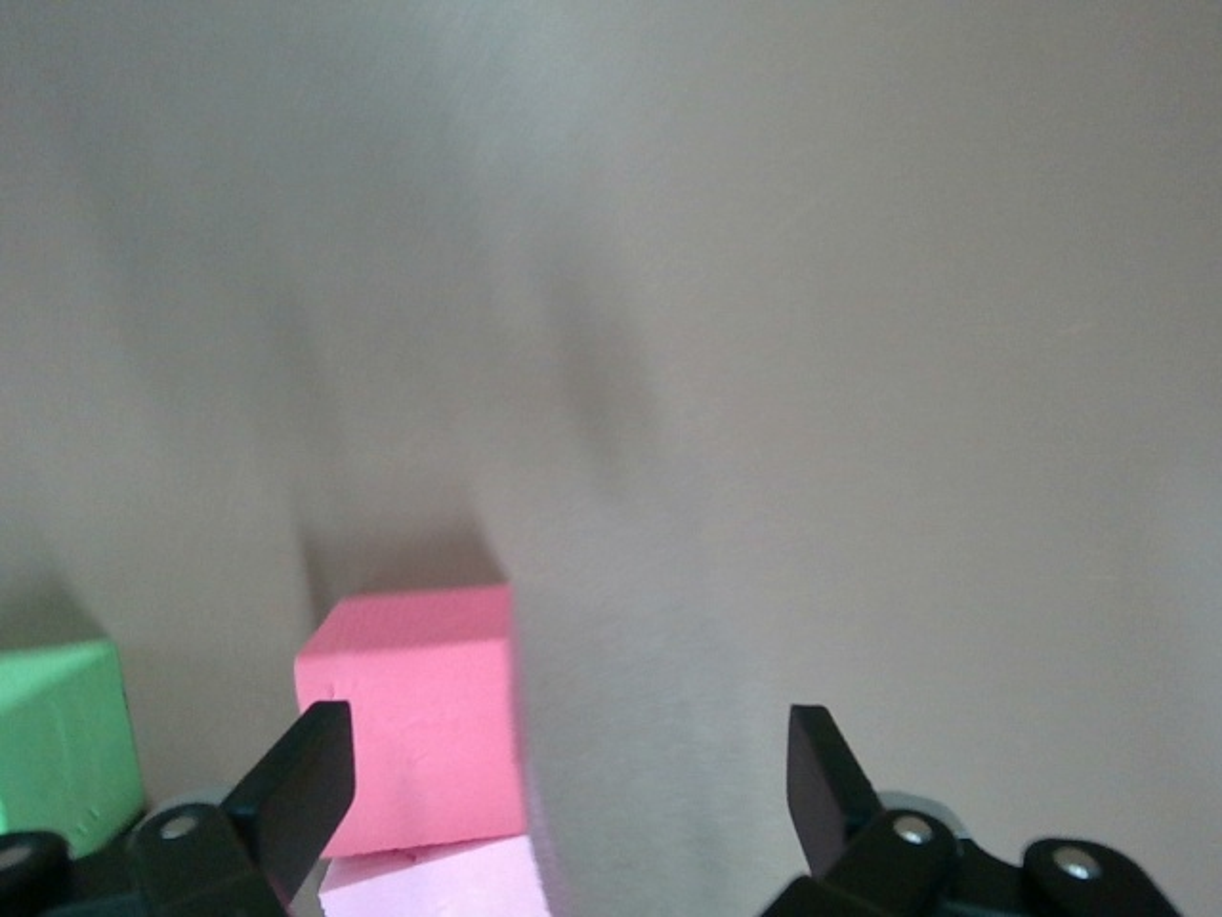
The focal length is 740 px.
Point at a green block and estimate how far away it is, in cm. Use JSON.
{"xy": [69, 772], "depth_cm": 22.4}
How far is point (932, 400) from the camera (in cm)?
27.9
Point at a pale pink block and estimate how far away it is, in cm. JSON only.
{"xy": [472, 879], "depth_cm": 19.6}
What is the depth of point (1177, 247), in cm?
28.6
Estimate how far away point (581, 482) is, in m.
0.266
